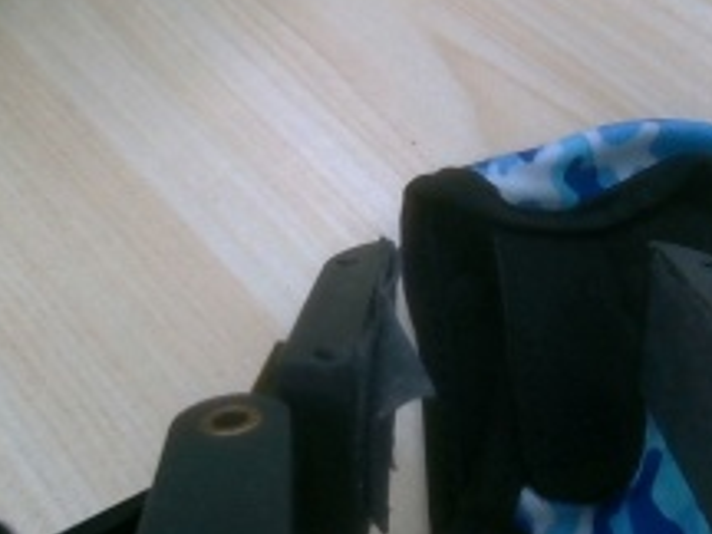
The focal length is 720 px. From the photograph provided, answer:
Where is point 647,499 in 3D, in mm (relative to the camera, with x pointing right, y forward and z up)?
(45, 106, -36)

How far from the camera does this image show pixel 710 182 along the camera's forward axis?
0.104m

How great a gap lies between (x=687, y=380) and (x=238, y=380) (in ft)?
0.275

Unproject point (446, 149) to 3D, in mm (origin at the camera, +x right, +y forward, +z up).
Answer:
(20, 152, 25)

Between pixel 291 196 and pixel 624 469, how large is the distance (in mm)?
88

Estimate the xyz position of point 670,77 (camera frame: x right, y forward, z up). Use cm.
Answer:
(7.0, 15.1, 4.2)

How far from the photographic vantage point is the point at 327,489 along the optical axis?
0.072 m

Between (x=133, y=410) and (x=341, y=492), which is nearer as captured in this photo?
(x=341, y=492)

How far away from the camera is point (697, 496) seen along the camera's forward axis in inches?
3.00

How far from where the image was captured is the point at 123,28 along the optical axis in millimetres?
180

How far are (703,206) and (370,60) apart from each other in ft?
0.284

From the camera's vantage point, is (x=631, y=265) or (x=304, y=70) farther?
(x=304, y=70)

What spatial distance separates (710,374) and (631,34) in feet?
0.360

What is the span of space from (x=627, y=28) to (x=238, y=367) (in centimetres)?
11.4

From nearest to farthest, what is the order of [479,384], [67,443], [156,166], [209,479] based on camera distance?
[209,479]
[479,384]
[67,443]
[156,166]

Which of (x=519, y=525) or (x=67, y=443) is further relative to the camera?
(x=67, y=443)

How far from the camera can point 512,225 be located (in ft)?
0.341

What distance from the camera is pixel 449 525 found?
113mm

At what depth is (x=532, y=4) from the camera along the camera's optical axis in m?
0.165

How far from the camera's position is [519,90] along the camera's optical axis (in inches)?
6.13

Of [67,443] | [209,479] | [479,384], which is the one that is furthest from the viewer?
[67,443]

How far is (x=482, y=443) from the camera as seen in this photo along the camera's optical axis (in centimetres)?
9.3

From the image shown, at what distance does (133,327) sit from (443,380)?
73 mm
